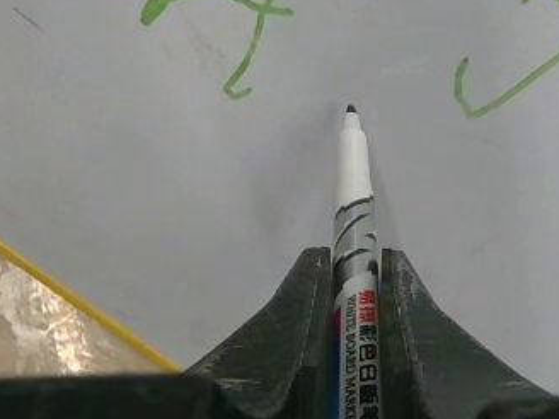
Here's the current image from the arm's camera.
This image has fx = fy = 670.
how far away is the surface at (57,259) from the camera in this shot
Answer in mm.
272mm
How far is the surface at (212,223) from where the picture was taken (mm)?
226mm
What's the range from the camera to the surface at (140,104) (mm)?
212mm
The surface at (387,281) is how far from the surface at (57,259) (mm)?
177mm
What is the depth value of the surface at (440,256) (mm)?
198mm
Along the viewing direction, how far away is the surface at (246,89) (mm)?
195mm
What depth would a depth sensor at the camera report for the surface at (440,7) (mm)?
162mm
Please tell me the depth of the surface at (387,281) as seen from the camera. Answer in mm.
130mm
